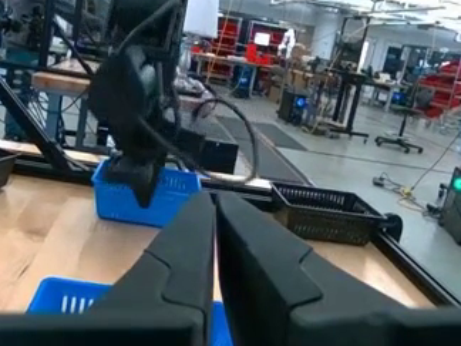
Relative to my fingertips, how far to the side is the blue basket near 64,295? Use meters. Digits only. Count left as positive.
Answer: 0.098
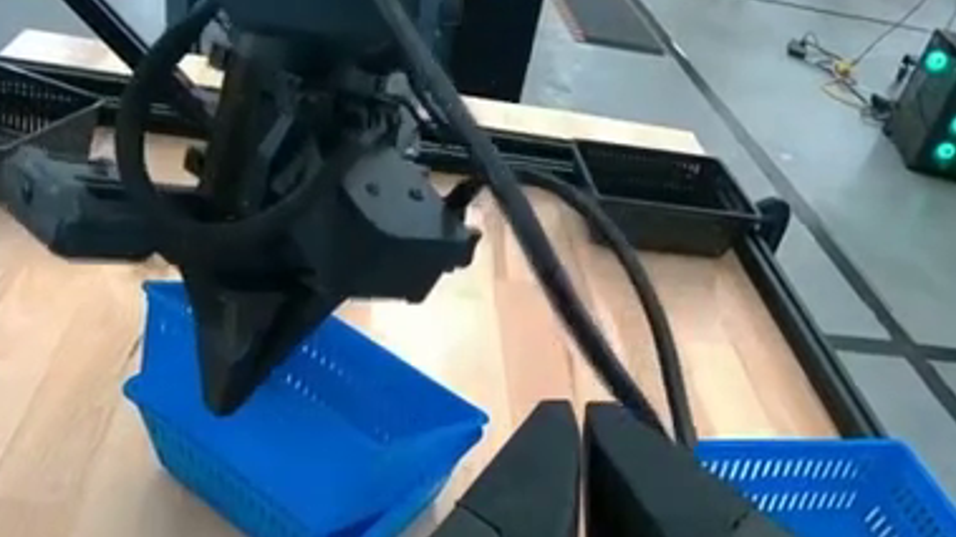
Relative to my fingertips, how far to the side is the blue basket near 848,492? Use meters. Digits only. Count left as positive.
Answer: -0.209
